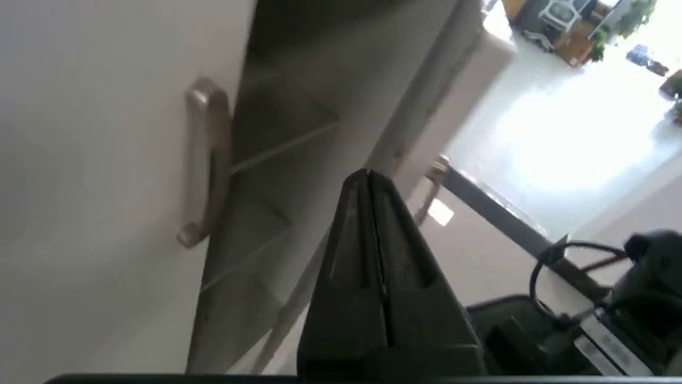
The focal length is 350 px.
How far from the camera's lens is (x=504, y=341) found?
0.989 ft

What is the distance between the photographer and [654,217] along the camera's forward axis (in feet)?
3.516

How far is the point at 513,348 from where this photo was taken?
0.295 m

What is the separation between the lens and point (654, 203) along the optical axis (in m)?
1.065

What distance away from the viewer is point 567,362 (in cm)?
27.6

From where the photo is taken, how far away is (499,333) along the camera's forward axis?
306 millimetres

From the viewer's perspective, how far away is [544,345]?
291 mm
